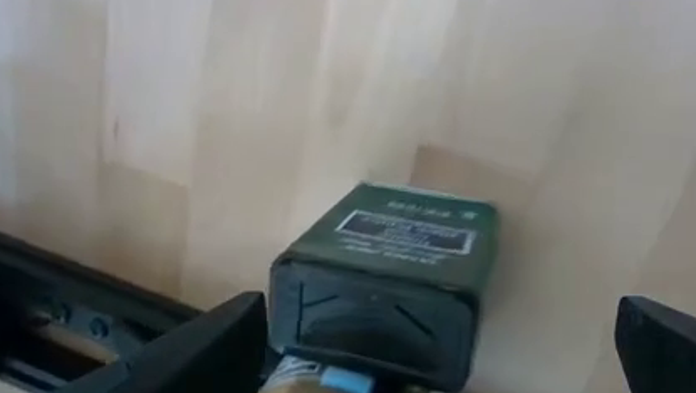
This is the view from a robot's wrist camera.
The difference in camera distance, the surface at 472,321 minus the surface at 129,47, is -106mm.
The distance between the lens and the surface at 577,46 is 185mm.
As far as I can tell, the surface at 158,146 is 247mm from the camera.
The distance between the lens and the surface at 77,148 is 260mm.
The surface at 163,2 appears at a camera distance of 227mm.
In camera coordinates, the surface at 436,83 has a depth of 202mm.
